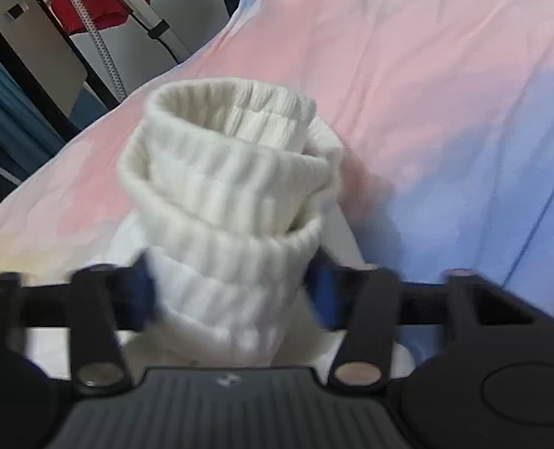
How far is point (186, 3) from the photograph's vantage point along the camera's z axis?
1.569 metres

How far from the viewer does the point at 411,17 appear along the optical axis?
13.06 inches

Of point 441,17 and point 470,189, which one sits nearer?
point 470,189

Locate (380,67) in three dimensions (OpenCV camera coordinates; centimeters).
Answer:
(8.3, -12.1, 32.3)

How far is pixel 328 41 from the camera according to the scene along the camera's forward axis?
384 mm

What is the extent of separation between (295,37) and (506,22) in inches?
8.69

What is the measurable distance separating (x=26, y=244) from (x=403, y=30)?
1.653 feet

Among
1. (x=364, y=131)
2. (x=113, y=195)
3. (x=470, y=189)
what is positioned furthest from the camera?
(x=113, y=195)

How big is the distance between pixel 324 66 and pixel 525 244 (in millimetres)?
252

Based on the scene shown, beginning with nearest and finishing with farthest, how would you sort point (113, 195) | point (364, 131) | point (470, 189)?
point (470, 189)
point (364, 131)
point (113, 195)

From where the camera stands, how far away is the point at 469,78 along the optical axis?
26.3 cm

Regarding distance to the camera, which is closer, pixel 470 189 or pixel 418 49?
pixel 470 189

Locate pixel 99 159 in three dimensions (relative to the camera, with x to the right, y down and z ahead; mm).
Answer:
(-227, -80, 527)

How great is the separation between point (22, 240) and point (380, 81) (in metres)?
0.480

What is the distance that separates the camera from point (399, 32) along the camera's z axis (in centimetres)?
33.1

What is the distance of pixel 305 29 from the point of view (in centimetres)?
41.4

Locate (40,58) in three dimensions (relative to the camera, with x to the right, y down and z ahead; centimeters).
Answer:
(-61.9, -42.3, 97.3)

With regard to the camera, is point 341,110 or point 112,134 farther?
point 112,134

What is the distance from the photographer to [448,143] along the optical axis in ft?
0.805

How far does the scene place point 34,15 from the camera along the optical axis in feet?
3.343

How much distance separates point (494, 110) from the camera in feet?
0.779

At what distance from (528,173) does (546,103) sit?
0.180 ft

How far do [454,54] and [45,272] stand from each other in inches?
18.28
